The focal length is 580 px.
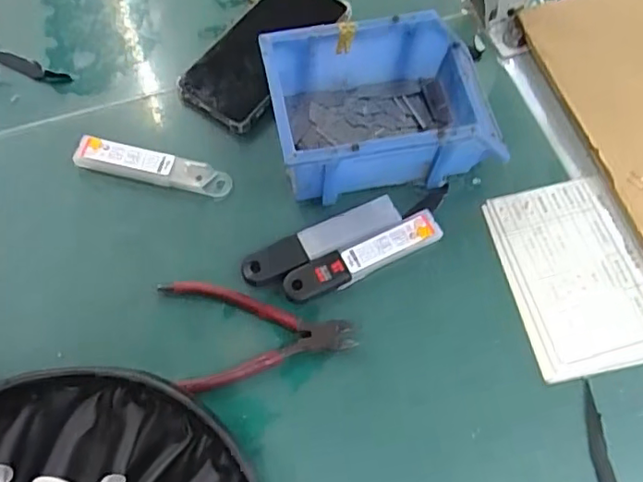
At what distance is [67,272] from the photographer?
446 millimetres

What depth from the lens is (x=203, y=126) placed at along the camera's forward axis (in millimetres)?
491

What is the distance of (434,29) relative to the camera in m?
0.46

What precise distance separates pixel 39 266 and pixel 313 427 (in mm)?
242

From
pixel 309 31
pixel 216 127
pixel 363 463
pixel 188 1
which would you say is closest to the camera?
pixel 363 463

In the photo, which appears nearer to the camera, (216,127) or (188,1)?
(216,127)

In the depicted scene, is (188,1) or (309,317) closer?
(309,317)

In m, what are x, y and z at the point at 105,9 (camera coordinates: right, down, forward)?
(-0.202, -0.217, 0.545)

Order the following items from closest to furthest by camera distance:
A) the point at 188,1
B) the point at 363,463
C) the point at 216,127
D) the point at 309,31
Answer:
1. the point at 363,463
2. the point at 309,31
3. the point at 216,127
4. the point at 188,1

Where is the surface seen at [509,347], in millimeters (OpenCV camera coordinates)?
(140, 79, 433)

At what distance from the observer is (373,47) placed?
471 millimetres

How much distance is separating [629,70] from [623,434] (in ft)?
1.02

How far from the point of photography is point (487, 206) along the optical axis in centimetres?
47.5

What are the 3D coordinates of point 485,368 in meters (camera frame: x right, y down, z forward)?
(0.120, 0.094, 0.427)

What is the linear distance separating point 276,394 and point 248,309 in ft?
0.21

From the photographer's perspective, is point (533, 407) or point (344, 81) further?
point (344, 81)

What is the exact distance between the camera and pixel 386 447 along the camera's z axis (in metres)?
0.40

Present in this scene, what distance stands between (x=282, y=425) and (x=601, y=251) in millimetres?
283

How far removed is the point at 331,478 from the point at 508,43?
0.41m

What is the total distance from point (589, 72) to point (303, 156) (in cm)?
28.2

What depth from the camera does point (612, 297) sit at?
1.470 ft

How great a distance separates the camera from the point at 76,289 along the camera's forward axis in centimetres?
43.9

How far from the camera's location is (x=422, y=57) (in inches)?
19.42
